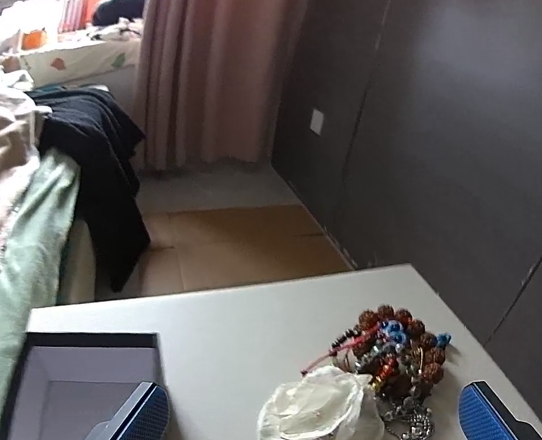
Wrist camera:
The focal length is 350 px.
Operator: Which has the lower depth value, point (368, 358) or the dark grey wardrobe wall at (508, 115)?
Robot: point (368, 358)
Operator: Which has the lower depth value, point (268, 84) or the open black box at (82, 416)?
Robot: open black box at (82, 416)
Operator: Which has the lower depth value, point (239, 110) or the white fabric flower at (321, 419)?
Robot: white fabric flower at (321, 419)
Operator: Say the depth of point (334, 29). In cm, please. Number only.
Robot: 120
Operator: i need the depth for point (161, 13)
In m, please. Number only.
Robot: 1.21
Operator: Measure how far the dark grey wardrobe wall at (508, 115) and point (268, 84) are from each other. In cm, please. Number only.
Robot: 113
